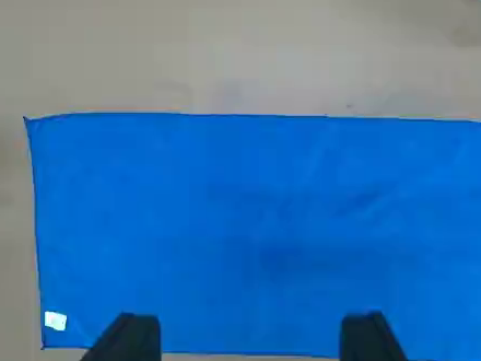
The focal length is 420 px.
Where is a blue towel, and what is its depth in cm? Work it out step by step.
Pixel: (248, 230)
Edge pixels: (293, 353), (304, 117)
Size in pixels = sqrt((304 - 293)**2 + (353 - 117)**2) = 236 px
Actual size ~ 33.8 cm
Depth = focal length * actual size / size in pixels = 420 * 33.8 / 236 = 60.2 cm
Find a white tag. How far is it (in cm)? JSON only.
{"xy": [54, 319], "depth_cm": 61.8}
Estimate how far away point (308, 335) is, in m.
0.61
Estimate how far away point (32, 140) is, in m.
0.58
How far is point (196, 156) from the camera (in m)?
0.57
